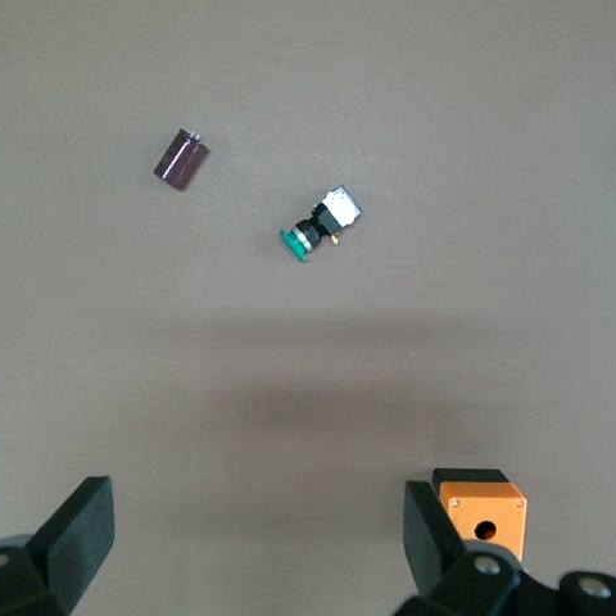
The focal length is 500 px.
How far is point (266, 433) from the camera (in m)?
0.54
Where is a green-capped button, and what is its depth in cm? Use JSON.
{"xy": [318, 227], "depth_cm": 49.0}
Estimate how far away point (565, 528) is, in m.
0.55
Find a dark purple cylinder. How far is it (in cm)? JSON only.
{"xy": [180, 159], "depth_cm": 47.9}
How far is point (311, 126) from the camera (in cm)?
49.5
